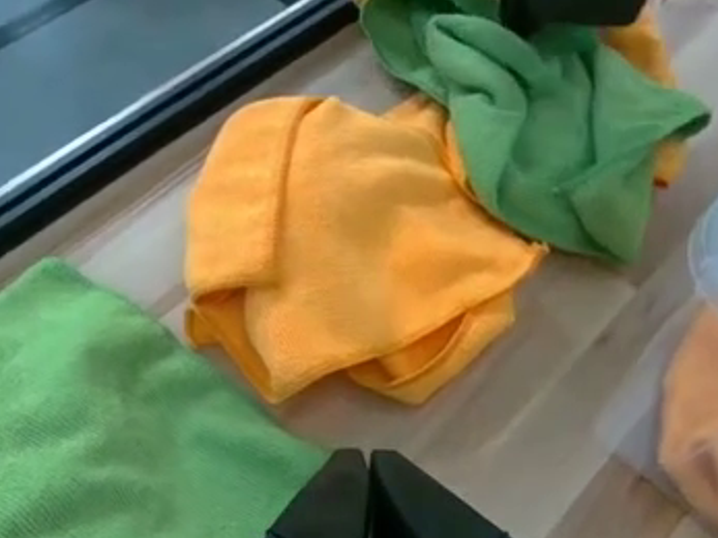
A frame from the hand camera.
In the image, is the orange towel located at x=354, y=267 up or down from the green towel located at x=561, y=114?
down

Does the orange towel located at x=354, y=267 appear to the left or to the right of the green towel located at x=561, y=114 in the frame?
left

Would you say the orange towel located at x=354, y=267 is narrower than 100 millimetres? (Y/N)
N

